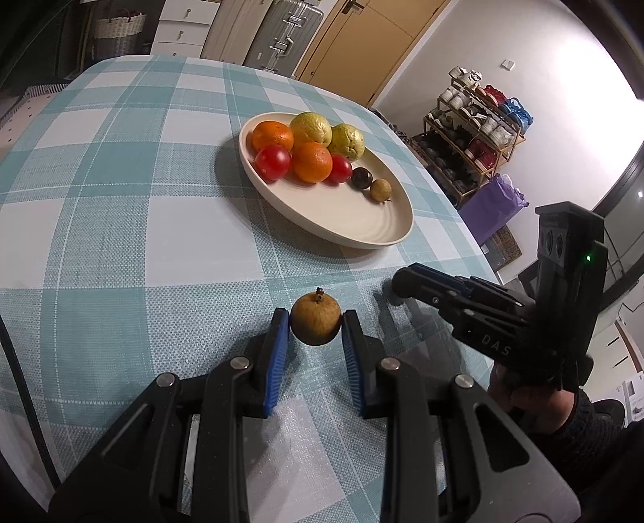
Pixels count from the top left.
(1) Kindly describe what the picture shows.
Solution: The picture shows a black gripper at a small round brown item on a table covered with a checked cloth, with a plate of assorted fruit behind it and a second handheld device at the right.
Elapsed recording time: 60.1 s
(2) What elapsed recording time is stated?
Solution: The stated elapsed recording time is 60.1 s.
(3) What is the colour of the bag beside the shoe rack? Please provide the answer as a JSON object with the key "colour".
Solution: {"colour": "purple"}
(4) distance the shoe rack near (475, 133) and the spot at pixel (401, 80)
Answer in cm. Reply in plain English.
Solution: About 134.0 cm apart.
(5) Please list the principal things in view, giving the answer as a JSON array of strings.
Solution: ["table", "checked tablecloth", "plate", "assorted round fruits", "gripper", "shoe rack", "shoes", "suitcase", "door", "chest of drawers", "purple bag", "hand"]
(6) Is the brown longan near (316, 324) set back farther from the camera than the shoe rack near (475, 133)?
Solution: Nope.
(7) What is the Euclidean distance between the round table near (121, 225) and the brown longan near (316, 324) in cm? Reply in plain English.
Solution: Roughly 15.7 cm.
